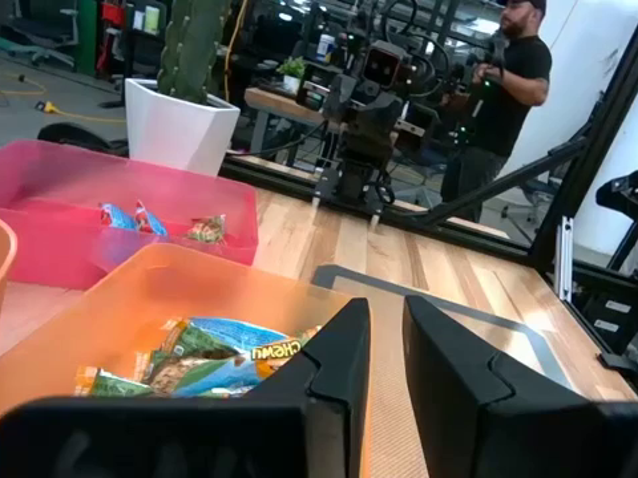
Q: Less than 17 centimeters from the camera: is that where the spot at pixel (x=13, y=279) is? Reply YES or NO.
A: NO
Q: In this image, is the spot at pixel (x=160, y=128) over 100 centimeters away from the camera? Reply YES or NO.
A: NO
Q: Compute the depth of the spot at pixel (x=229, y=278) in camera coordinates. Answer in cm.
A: 36.9 centimeters
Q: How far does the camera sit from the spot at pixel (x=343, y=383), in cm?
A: 6.3 centimeters
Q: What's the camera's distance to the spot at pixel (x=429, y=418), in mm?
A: 80 millimeters
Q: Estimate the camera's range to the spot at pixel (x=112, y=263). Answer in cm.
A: 37.7 centimeters
